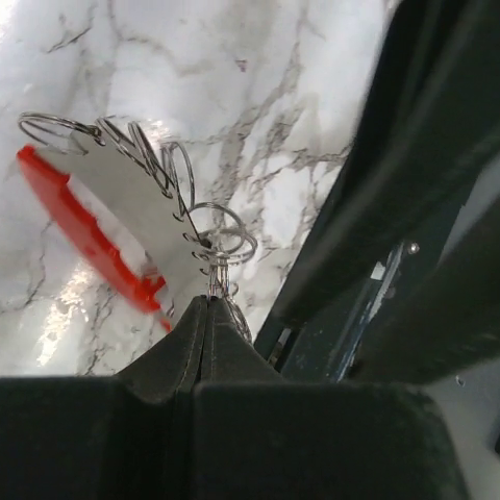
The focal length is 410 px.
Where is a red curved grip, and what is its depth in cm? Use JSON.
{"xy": [47, 181], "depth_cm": 19.2}
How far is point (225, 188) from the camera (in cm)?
25.5
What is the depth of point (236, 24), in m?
0.241
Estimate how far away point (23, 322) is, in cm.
20.7
